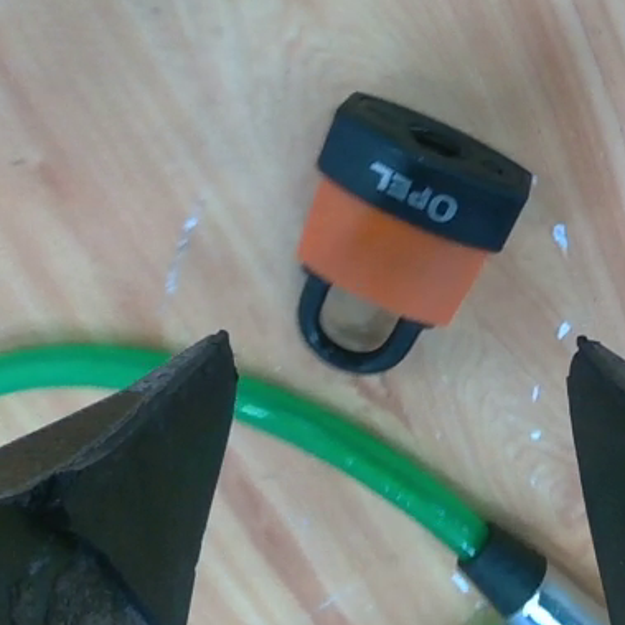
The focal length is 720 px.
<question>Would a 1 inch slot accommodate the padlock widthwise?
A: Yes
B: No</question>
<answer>B</answer>
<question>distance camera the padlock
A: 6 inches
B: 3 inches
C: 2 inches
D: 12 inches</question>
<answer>A</answer>
